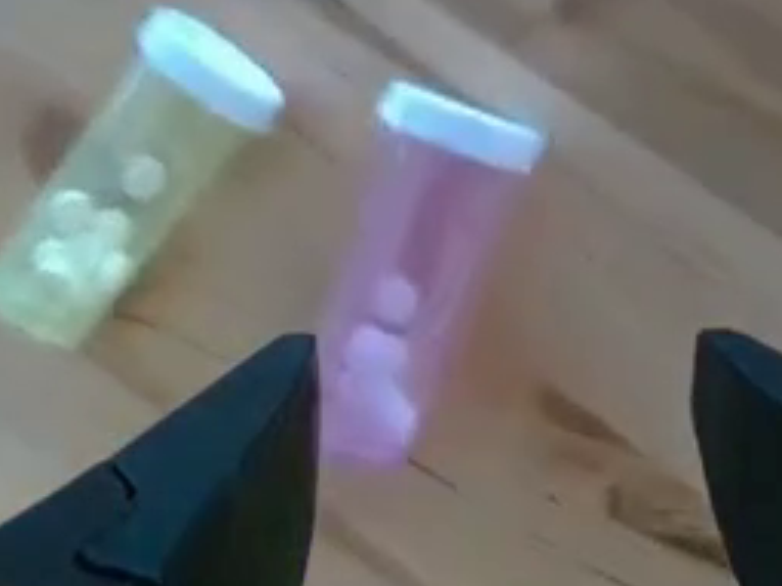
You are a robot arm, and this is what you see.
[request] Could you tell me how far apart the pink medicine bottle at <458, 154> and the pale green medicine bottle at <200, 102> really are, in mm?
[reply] Around 47 mm.
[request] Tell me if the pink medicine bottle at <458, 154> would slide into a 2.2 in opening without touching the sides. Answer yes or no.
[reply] Yes.
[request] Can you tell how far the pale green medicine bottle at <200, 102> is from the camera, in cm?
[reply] Around 17.8 cm.
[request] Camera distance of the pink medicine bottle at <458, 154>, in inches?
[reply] Around 7.0 in.
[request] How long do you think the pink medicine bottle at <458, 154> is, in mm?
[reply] Around 70 mm.
